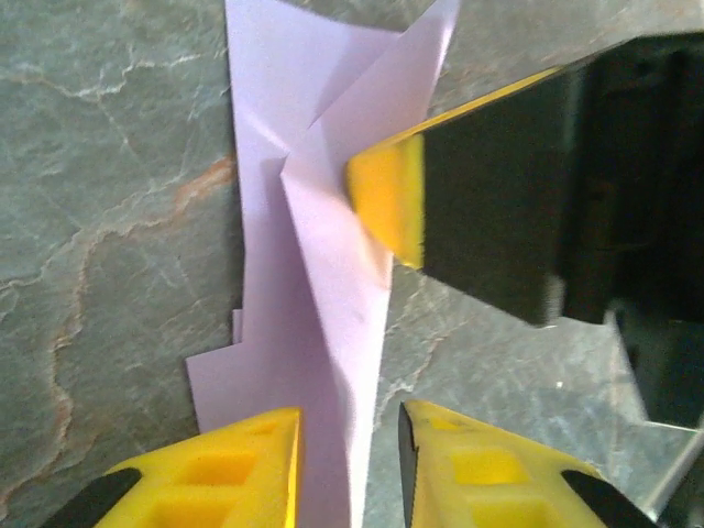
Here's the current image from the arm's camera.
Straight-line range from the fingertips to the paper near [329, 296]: 4.2 centimetres.
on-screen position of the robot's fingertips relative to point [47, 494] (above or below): Above.
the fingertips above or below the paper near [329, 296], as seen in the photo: Below.
